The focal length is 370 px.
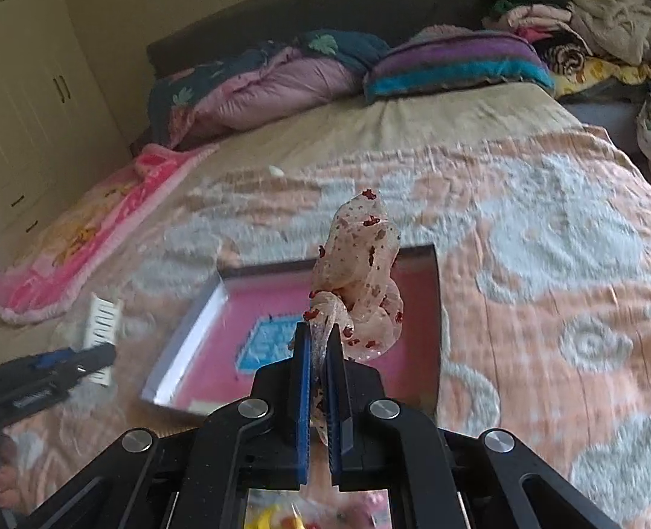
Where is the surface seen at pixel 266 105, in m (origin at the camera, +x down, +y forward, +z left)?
(-0.590, 1.285, 0.221)

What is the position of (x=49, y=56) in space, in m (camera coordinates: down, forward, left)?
(-1.519, 1.855, 2.064)

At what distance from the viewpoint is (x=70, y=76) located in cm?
208.4

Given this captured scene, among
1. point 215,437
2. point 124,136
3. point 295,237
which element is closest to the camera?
point 215,437

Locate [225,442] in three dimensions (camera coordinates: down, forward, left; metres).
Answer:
(0.037, 0.069, 0.021)

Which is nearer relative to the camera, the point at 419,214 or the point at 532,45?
the point at 419,214

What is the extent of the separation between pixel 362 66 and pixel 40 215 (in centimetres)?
224.2

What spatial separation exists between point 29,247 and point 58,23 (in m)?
2.130

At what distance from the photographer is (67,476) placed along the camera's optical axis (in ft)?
1.023

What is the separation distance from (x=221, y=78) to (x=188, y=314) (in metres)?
1.145

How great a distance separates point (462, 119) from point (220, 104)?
900 mm

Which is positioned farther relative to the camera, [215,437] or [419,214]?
[419,214]

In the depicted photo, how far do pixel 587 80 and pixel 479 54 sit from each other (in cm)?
59.2

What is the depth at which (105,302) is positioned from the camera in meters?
0.252

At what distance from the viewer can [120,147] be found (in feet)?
8.673

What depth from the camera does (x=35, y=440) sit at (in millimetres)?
363

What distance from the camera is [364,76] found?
1234mm

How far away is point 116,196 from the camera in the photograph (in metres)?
1.154

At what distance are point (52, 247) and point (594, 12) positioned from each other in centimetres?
227.2

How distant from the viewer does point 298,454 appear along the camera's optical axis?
73 millimetres

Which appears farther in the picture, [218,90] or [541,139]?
[218,90]

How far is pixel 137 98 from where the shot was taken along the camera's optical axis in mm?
2378

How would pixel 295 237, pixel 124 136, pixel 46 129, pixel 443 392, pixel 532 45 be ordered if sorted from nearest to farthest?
pixel 443 392 < pixel 295 237 < pixel 532 45 < pixel 46 129 < pixel 124 136
